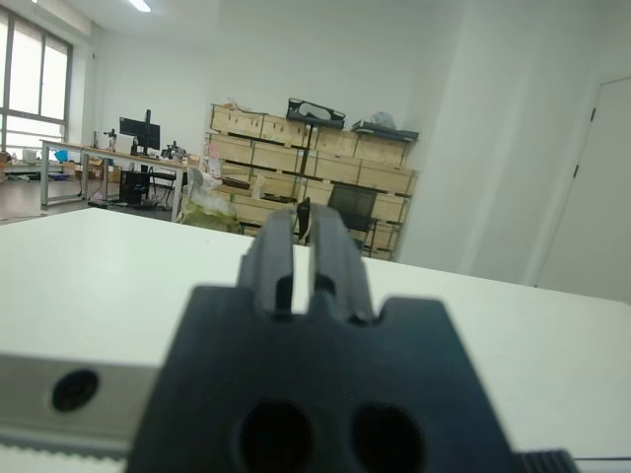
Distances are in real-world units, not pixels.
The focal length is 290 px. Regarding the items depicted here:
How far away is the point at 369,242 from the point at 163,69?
382.3 centimetres

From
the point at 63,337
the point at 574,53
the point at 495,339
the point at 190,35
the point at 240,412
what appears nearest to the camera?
the point at 240,412

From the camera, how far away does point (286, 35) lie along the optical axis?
265.5 cm

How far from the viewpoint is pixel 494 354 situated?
364 mm

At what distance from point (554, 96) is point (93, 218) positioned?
9.633ft

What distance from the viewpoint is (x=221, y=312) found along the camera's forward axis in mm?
57

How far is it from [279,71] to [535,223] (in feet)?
8.350

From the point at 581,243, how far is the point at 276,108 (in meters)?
2.641

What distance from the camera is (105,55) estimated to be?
418.1 cm

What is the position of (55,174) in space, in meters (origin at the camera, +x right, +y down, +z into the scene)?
(-3.322, -0.861, 3.899)

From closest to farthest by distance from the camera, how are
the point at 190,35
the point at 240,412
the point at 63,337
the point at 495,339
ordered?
the point at 240,412
the point at 63,337
the point at 495,339
the point at 190,35

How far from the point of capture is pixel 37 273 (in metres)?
0.342

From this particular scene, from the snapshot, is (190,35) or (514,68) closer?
(514,68)

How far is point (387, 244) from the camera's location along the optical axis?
2.696 m

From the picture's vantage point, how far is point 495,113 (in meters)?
2.180

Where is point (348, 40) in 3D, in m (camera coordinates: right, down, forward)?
(0.439, -1.818, 2.666)

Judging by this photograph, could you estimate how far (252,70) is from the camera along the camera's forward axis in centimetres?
275.4

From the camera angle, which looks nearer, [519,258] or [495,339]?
[495,339]

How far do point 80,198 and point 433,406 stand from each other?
454.5 centimetres

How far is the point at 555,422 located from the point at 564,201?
8.449 ft

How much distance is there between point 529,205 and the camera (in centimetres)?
223.0

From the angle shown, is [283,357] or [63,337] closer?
[283,357]

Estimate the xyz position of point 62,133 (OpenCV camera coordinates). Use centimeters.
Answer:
(-363.7, -160.3, 438.4)
